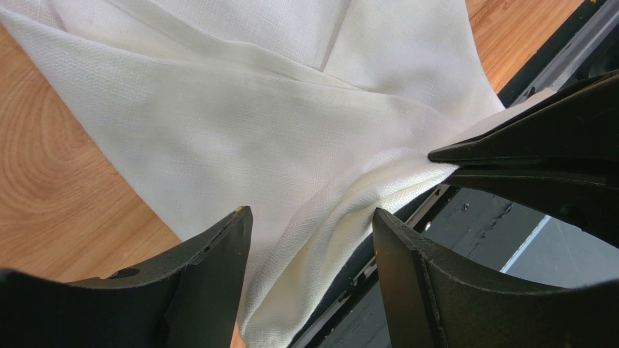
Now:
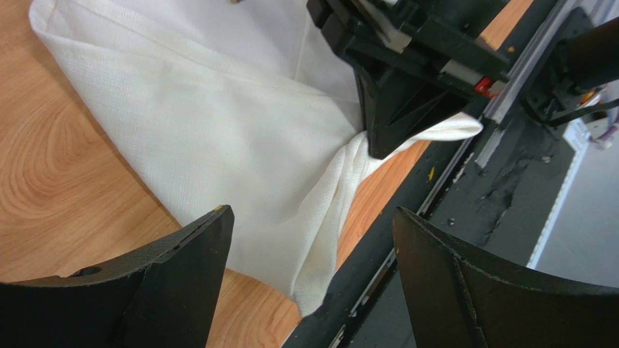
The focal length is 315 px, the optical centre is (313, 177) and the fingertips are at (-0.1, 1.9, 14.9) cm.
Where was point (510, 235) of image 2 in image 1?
[515, 221]
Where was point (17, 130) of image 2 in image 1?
[0, 110]
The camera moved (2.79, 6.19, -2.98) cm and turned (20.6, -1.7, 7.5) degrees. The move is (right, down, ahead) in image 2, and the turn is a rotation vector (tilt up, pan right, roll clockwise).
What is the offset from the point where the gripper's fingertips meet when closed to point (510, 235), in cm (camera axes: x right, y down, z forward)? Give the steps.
In image 1: (515, 221)
Lens distortion: small
Without the rotation = (515, 221) rotated by (-20.6, 1.7, -7.5) degrees = (565, 317)
Disparity in y = 317 - 235 = 82 px
Pixels from centre = 317 - 177 = 140 px
Depth = (focal length × move down - pixels from centre × move ahead) / disparity = (315 × 6.19 - 140 × (-2.98)) / 82 = (1949.85 - (-417.2)) / 82 = 2367.05 / 82 = 28.9 cm
Right of the camera ≈ 18.3 cm
Down from the camera ≈ 5.4 cm
From the fingertips = (right, down, depth) - fingertips = (18.3, 5.4, 28.9) - (-0.1, 1.9, 14.9) = (18.4, 3.5, 14.0) cm
Is that point where the fingertips would close? no
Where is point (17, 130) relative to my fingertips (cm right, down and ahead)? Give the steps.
In image 1: (0, 110)
Lens distortion: small
Without the rotation = (0, 110) rotated by (-20.6, 1.7, -7.5) degrees = (16, 265)
Disparity in y = 265 - 130 = 135 px
Pixels from centre = 265 - 177 = 88 px
Depth = (focal length × move down - pixels from centre × move ahead) / disparity = (315 × 6.19 - 88 × (-2.98)) / 135 = (1949.85 - (-262.24)) / 135 = 2212.09 / 135 = 16.4 cm
Right of the camera ≈ -15.7 cm
Down from the camera ≈ -2.5 cm
From the fingertips = (right, down, depth) - fingertips = (-15.7, -2.5, 16.4) - (-0.1, 1.9, 14.9) = (-15.6, -4.4, 1.5) cm
Is that point where the fingertips would close? no
